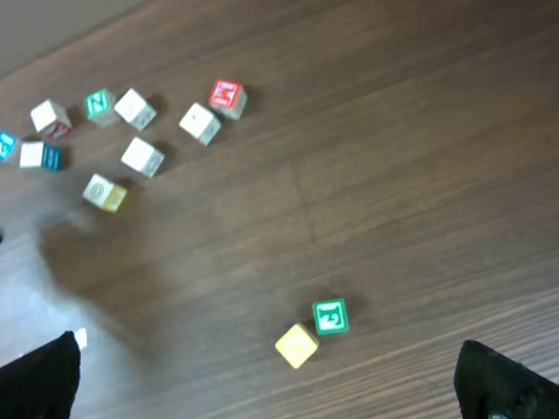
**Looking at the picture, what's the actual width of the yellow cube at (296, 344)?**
About 1.3 inches

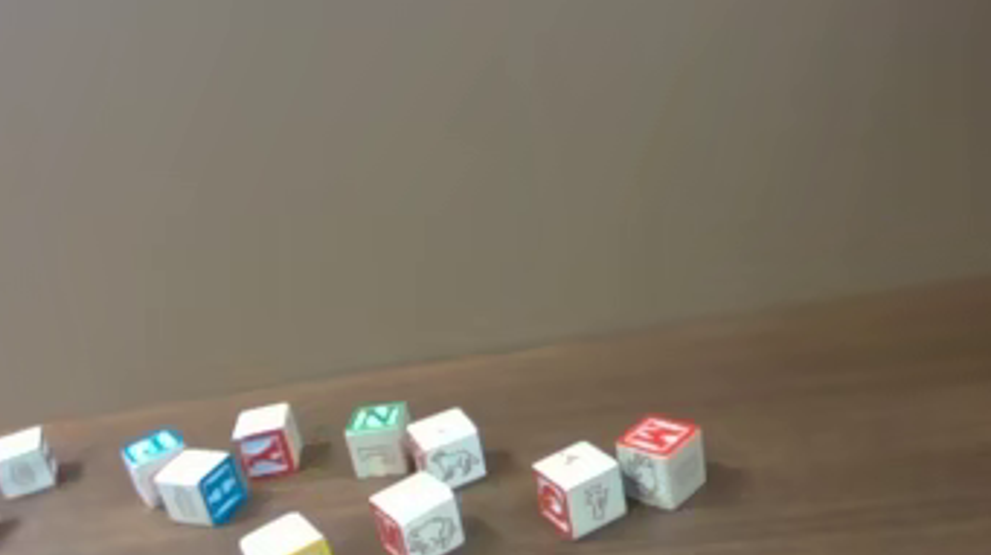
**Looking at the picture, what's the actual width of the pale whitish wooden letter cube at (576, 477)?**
About 1.6 inches

